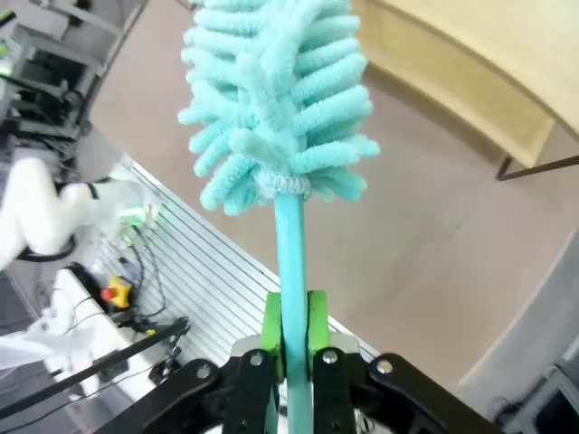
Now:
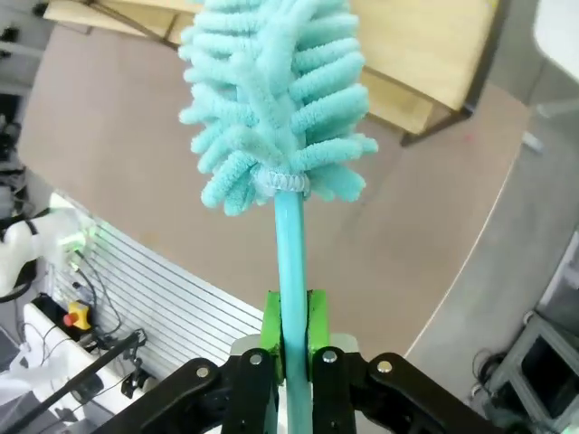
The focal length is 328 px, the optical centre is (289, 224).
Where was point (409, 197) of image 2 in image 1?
[495, 229]
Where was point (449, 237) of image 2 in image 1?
[522, 272]
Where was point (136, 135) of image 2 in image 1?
hidden
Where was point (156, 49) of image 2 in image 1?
hidden
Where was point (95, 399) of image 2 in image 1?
[118, 383]
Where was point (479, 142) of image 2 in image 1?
[560, 189]
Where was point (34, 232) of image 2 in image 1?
[95, 197]
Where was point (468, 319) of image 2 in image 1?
[494, 365]
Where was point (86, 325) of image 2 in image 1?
[125, 304]
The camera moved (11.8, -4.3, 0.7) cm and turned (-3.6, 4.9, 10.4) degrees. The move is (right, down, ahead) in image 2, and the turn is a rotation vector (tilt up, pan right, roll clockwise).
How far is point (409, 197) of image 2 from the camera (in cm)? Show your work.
In image 1: (495, 229)
Lens distortion: too large to triangulate
Depth by eye ≈ 55.0 cm
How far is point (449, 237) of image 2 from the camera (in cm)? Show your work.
In image 1: (522, 272)
Lens distortion: too large to triangulate
Depth by eye ≈ 54.6 cm
